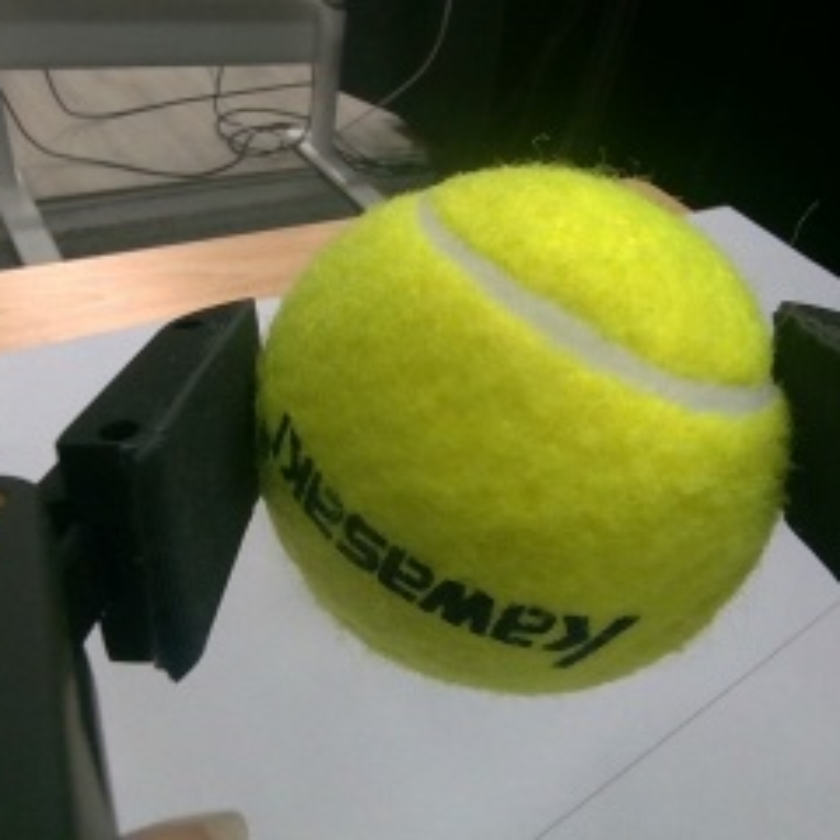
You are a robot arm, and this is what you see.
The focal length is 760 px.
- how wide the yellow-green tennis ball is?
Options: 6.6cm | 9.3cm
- 6.6cm
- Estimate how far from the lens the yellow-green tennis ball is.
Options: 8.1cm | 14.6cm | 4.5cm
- 8.1cm
